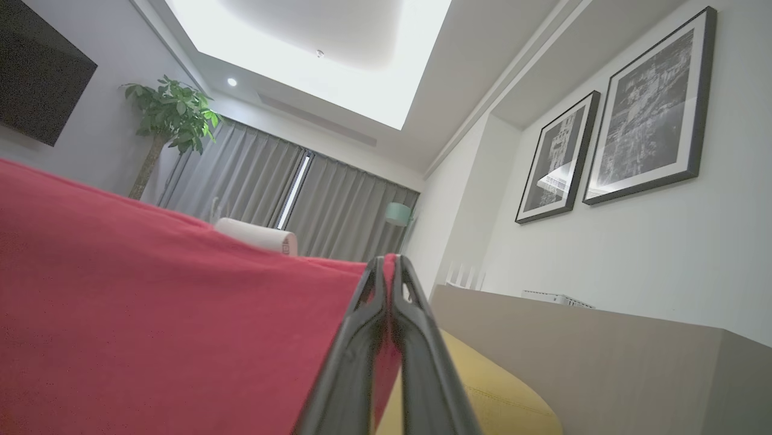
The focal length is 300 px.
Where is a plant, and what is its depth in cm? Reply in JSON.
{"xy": [178, 115], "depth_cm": 280.6}
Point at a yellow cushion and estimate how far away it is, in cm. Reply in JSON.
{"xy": [510, 408], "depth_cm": 57.0}
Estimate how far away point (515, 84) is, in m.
1.76
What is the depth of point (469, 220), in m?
1.98
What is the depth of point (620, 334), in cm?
58.2
